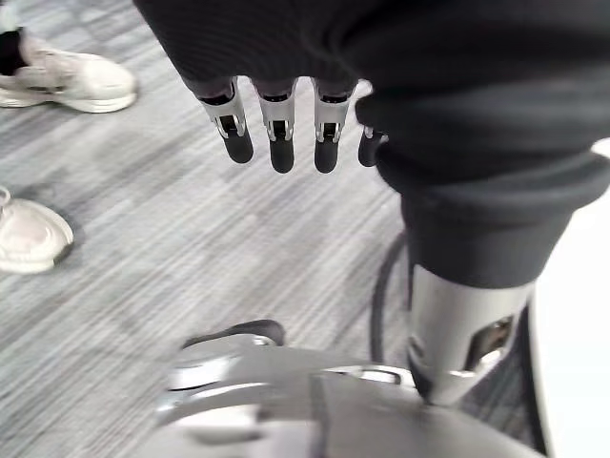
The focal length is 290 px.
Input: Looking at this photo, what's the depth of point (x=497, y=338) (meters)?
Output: 0.076 m, roughly.
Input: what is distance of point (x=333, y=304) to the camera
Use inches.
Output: Its depth is about 24.9 in.
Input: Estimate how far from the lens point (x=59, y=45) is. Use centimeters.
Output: Depth: 59.5 cm.
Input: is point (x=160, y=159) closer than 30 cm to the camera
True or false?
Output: false
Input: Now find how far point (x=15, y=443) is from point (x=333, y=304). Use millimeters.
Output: Close to 582 mm.
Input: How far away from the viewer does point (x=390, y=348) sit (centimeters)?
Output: That's 64.6 cm.
